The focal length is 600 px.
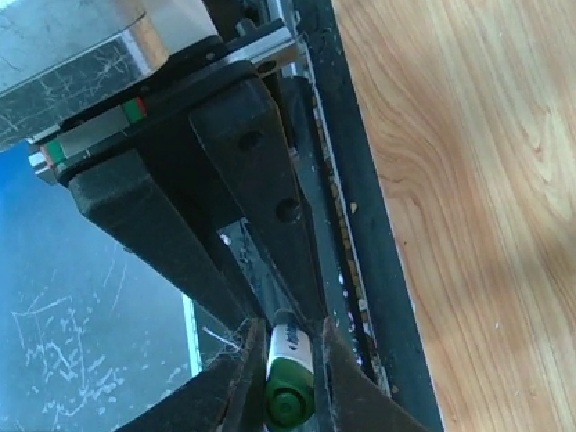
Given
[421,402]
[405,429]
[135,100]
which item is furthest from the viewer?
[421,402]

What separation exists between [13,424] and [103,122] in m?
0.466

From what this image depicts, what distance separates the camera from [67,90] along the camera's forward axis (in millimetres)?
111

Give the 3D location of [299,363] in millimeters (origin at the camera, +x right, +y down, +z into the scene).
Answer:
(3, 32, 126)

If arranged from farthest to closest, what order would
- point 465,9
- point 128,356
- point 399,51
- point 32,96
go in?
point 128,356, point 399,51, point 465,9, point 32,96

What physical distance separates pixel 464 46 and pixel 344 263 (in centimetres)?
12.5

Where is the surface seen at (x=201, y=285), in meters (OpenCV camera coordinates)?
(-0.027, 0.022, 0.191)

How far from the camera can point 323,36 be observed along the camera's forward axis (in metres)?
0.369

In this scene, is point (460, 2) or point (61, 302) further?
point (61, 302)

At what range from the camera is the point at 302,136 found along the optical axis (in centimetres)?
36.2

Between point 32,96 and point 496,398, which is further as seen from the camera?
point 496,398

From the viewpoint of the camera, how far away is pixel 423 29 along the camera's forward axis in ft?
1.032

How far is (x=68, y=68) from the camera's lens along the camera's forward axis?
0.357 ft

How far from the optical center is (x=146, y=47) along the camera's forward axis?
0.112m

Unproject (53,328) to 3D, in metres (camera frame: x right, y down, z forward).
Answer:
(-0.200, 0.097, 0.512)

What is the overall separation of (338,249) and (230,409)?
0.239m

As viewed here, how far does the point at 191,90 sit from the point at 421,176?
16.5 centimetres

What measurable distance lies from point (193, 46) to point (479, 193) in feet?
0.529

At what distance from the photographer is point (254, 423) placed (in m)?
0.107

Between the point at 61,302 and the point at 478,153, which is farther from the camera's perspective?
the point at 61,302

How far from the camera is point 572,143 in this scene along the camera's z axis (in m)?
0.248

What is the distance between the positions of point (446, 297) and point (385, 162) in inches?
3.16

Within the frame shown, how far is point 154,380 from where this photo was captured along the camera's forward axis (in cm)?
40.2
